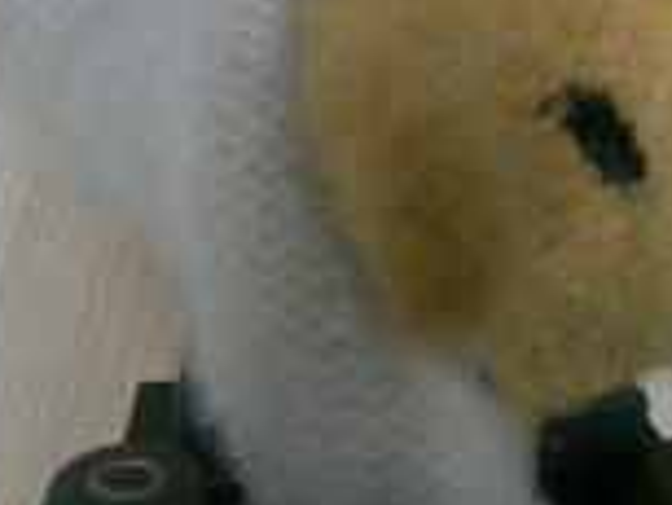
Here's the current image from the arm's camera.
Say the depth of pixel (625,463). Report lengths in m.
0.082m
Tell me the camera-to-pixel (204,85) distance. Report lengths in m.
0.073m
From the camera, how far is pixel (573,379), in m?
0.075m
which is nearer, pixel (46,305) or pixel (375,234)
pixel (375,234)
